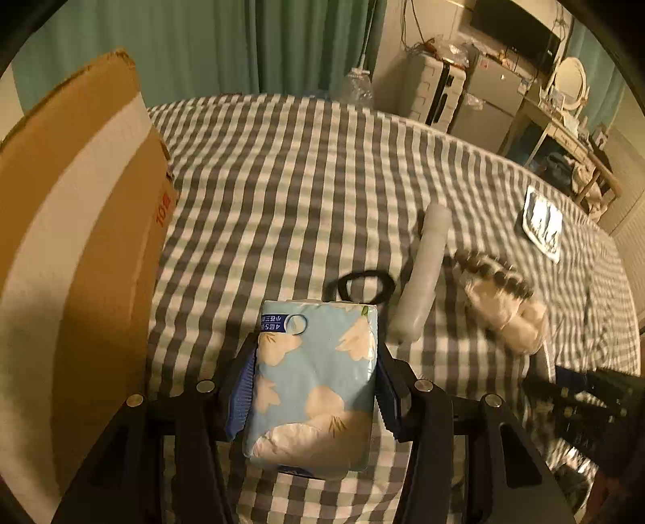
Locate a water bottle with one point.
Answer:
(357, 87)

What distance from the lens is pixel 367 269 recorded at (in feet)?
0.542

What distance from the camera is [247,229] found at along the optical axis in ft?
0.573

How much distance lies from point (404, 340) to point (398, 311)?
0.019m

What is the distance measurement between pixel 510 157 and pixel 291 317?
6.843 ft

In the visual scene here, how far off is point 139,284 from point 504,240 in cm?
30.0

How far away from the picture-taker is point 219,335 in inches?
5.46

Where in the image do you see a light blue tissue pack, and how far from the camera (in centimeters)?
[315, 387], 8.4 centimeters

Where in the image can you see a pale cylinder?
(423, 278)

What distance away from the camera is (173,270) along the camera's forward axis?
0.157 metres

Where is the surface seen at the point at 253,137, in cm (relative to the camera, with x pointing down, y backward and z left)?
(-13.6, -21.2, 5.9)

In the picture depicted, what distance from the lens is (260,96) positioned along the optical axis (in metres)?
0.240

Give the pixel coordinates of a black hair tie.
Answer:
[363,282]

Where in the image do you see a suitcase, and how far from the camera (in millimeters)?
(435, 93), 944 millimeters

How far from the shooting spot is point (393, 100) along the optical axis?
52.61 inches

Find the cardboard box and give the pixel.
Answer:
[77,250]

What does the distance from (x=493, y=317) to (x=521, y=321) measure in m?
0.029

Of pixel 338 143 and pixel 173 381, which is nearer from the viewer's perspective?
pixel 173 381

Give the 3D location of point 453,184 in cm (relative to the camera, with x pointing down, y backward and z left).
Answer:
(-9.5, -21.5, -14.6)

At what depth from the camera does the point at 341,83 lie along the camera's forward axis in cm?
100.0

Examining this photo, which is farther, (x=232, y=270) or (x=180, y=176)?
(x=180, y=176)

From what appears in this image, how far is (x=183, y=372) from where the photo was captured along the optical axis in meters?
0.125
